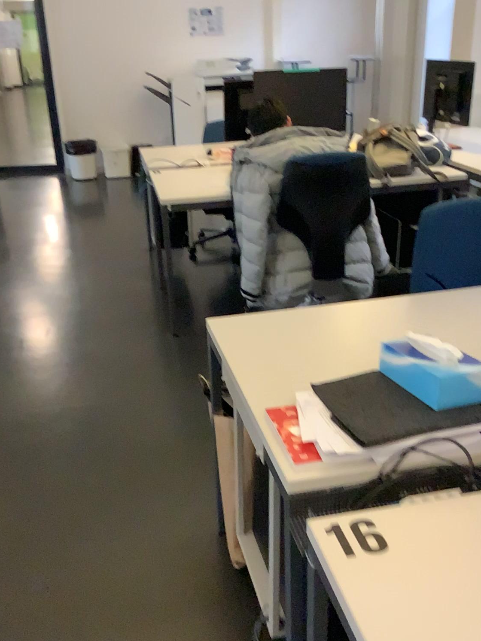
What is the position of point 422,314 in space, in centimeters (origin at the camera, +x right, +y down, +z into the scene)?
(49, -1, 185)

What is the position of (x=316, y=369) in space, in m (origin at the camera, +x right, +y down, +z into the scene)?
(0.18, 0.11, 1.58)

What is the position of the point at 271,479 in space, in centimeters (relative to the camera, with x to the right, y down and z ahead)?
(6, 33, 143)

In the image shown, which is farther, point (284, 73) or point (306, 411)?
point (284, 73)

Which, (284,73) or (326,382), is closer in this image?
(326,382)

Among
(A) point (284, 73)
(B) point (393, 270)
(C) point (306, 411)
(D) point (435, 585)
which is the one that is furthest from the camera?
(A) point (284, 73)

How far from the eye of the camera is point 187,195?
354 cm

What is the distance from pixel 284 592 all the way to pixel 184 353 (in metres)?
2.05

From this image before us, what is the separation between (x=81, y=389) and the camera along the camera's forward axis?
10.2 feet

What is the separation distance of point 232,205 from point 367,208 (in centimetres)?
63

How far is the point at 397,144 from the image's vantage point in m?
3.76

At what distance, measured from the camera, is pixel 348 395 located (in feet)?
4.57

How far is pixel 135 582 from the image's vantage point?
197cm

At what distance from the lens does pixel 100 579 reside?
6.51ft

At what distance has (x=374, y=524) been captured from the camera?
1077 mm

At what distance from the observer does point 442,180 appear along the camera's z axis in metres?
3.81

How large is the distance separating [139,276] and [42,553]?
8.56 ft

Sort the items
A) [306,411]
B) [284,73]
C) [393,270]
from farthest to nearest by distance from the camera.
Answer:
[284,73] > [393,270] > [306,411]

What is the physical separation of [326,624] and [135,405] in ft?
6.16

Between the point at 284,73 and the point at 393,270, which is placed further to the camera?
the point at 284,73

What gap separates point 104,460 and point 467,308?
1.44m

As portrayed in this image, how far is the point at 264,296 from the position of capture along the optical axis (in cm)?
332

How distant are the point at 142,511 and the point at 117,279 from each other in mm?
2424
